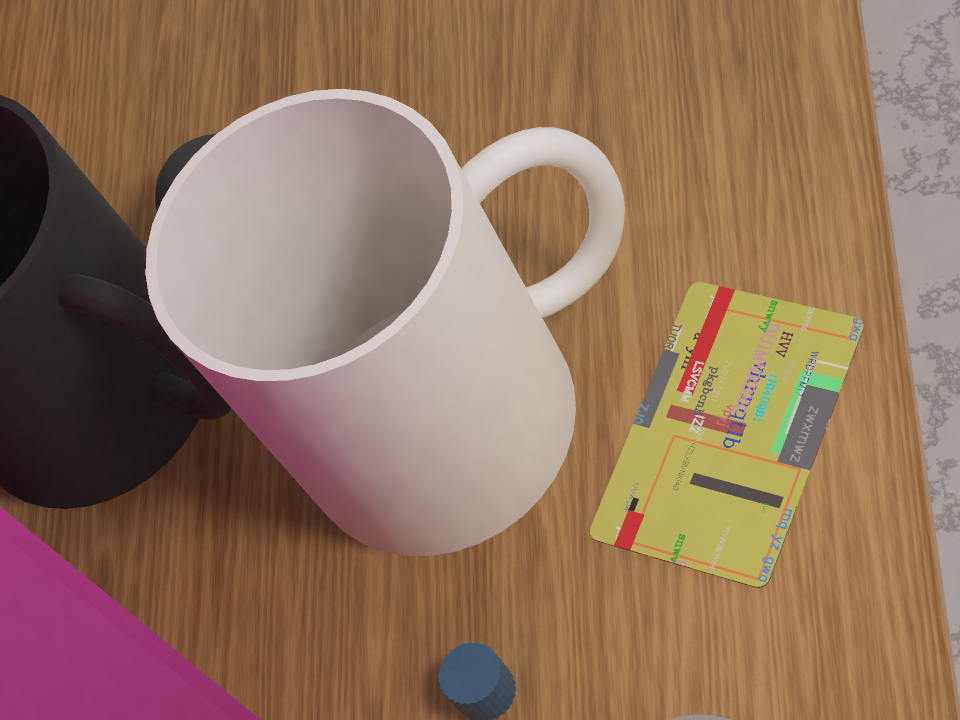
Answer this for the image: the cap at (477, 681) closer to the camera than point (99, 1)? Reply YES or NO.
YES
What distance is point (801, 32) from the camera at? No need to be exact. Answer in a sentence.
It's about 634 millimeters away.
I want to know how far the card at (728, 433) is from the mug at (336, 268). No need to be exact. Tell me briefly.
Just about 124 millimeters.
